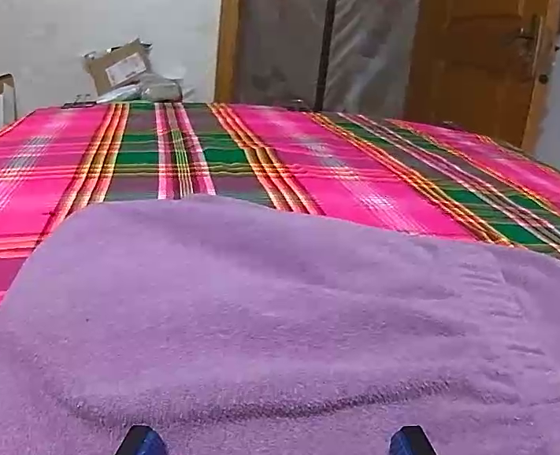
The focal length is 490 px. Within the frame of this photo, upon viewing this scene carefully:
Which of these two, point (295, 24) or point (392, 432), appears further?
point (295, 24)

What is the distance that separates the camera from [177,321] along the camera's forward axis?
0.500 ft

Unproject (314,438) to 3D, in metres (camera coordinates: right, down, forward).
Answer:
(0.009, 0.054, 0.117)

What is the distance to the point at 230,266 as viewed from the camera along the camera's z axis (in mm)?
189

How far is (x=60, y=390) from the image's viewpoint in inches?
4.73

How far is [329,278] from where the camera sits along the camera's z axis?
0.185 metres

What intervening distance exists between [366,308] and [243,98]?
197.8 centimetres

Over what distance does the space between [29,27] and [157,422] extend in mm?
1896

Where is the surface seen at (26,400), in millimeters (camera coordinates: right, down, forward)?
(-72, 46, 117)

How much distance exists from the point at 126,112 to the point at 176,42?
120.8 centimetres

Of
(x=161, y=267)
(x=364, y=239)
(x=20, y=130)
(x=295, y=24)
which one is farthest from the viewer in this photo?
(x=295, y=24)

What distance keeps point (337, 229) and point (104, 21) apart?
5.666 feet

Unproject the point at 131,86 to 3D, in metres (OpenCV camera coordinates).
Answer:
(-0.497, -0.493, 1.555)

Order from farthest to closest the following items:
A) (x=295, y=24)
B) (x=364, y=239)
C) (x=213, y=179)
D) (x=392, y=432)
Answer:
(x=295, y=24), (x=213, y=179), (x=364, y=239), (x=392, y=432)

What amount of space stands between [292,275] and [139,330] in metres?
0.064

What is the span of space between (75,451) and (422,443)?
3.39 inches

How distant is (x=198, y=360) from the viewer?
137 millimetres

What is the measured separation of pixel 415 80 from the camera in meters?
2.011

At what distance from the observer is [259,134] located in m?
0.530

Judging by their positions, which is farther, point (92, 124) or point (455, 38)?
point (455, 38)

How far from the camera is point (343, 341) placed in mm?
150

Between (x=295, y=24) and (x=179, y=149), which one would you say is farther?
(x=295, y=24)

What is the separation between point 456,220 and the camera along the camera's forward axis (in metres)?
0.343
